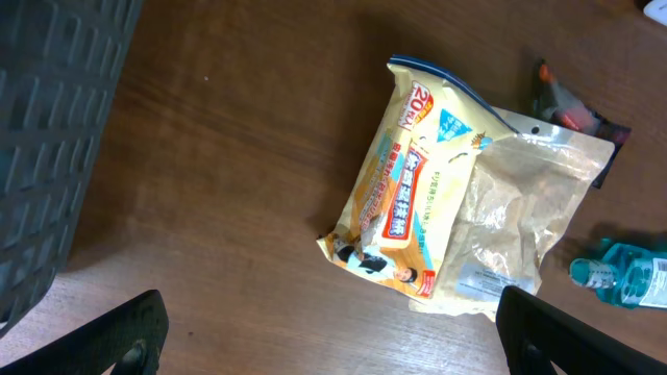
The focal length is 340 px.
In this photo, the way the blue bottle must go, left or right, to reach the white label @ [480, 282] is left.
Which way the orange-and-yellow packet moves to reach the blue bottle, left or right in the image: right.
